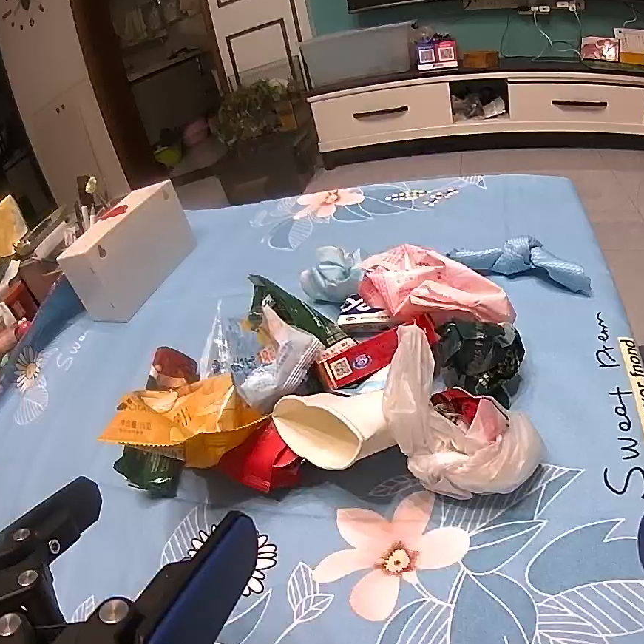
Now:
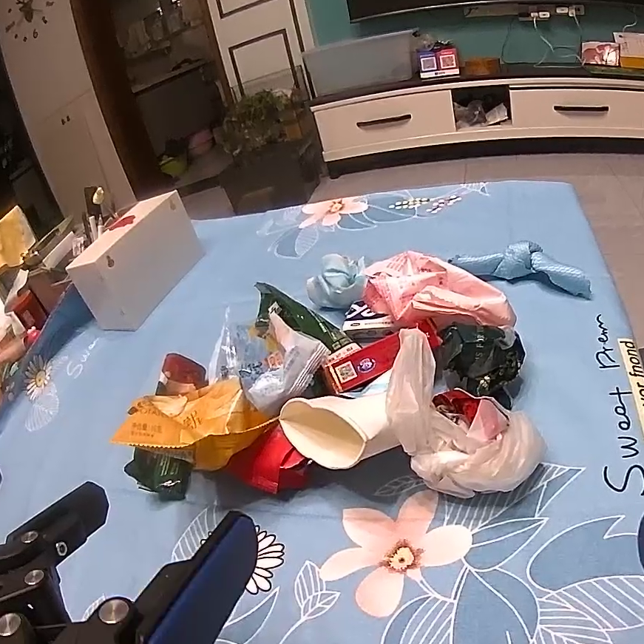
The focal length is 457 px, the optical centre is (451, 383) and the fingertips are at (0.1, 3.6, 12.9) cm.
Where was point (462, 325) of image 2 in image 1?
[461, 321]
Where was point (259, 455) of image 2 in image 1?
[251, 454]
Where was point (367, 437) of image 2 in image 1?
[363, 437]
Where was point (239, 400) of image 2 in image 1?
[231, 396]
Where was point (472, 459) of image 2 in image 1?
[471, 461]
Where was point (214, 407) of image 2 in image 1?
[205, 403]
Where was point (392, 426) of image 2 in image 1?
[389, 425]
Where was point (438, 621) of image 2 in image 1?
[434, 625]
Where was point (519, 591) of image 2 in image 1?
[517, 596]
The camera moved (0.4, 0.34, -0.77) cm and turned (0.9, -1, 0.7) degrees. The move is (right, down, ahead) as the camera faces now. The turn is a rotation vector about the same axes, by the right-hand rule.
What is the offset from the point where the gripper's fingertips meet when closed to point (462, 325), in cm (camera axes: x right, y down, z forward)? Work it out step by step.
Same point in image 1: (461, 321)
Lens distortion: small
Without the rotation = (461, 321) rotated by (-0.9, 1, -0.7) degrees = (468, 328)
Disparity in x = 468 - 462 = 6 px, too small to triangulate
Depth by eye ~ 31.9 cm
Right of the camera = (x - centre x) * depth / focal length = (462 - 451) * 31.9 / 457 = 0.8 cm
Down from the camera = (y - centre y) * depth / focal length = (325 - 383) * 31.9 / 457 = -4.0 cm
From the fingertips = (right, down, depth) - fingertips = (0.8, -4.0, 31.9) - (0.1, 3.6, 12.9) = (0.7, -7.6, 19.0) cm
Between the fingers? no
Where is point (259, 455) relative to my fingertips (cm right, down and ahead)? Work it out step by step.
Same point in image 1: (251, 454)
Lens distortion: too large to triangulate
Depth by eye ~ 28.8 cm
Right of the camera ~ -13.1 cm
Down from the camera ~ 4.9 cm
From the fingertips = (right, down, depth) - fingertips = (-13.1, 4.9, 28.8) - (0.1, 3.6, 12.9) = (-13.2, 1.3, 15.9) cm
Between the fingers? no
